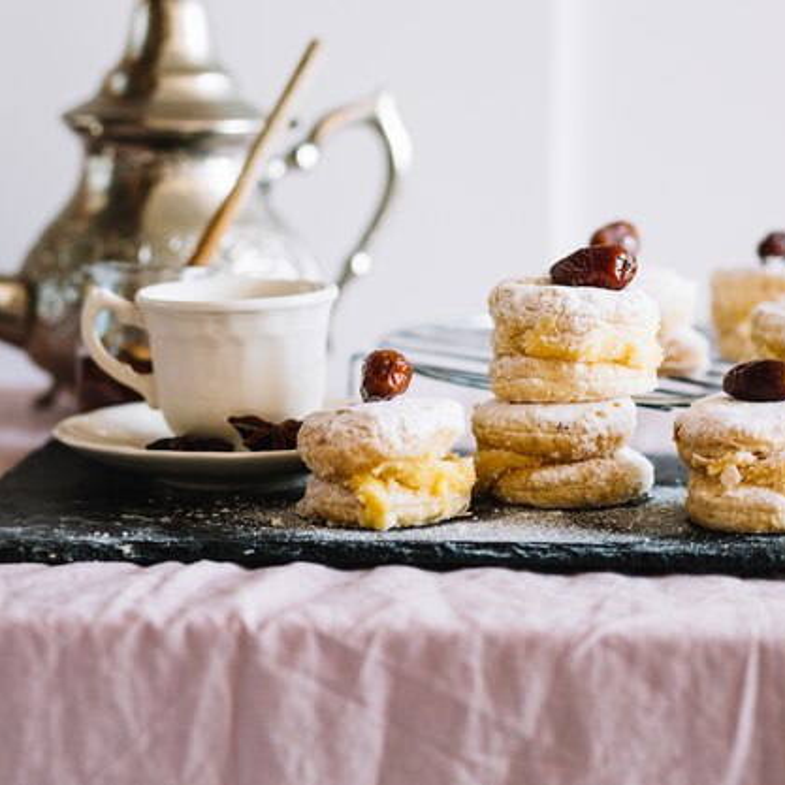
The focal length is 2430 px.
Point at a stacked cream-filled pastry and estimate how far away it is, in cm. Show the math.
Location: (567, 384)
Endpoints: (544, 507), (593, 247)
Size in the image = √((593 - 544)² + (507 - 247)²) = 265 px
True size ≈ 8.5 cm
Distance = focal length · true size / size in the image = 2430 · 8.5 / 265 = 77.9 cm
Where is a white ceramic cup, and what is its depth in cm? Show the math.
Location: (223, 349)
Endpoints: (83, 343), (324, 352)
Size in the image = √((324 - 83)² + (352 - 343)²) = 241 px
True size ≈ 8.2 cm
Distance = focal length · true size / size in the image = 2430 · 8.2 / 241 = 82.7 cm
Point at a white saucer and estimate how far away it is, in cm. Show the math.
Location: (170, 465)
Endpoints: (55, 426), (298, 480)
Size in the image = √((298 - 55)² + (480 - 426)²) = 249 px
True size ≈ 8.3 cm
Distance = focal length · true size / size in the image = 2430 · 8.3 / 249 = 81.0 cm
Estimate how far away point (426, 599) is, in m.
0.699
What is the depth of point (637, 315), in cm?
77.9
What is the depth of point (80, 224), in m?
1.021
